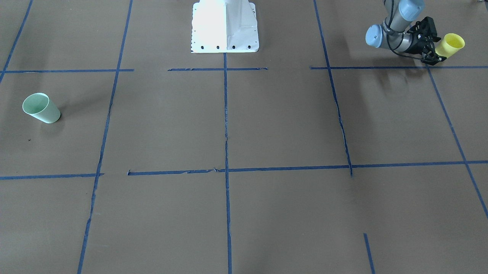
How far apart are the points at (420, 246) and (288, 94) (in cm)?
62.6
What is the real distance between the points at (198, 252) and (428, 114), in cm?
92.3
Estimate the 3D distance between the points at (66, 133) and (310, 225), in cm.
83.0
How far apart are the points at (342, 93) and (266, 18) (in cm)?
46.0
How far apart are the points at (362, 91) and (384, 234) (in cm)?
50.4
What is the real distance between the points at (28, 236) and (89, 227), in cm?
16.2
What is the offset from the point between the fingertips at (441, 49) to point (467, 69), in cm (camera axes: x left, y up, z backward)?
-13.3, -6.7, -3.5
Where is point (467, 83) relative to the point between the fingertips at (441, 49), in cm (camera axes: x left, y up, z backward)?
-9.5, -13.6, 0.9
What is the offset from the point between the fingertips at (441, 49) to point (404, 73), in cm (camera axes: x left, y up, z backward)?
14.4, -9.4, 0.0
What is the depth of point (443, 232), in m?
0.783
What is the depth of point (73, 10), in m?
1.079
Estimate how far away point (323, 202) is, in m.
0.808
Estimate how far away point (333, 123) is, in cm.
92.4
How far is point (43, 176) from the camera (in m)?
0.805
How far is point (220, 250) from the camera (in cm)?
74.1
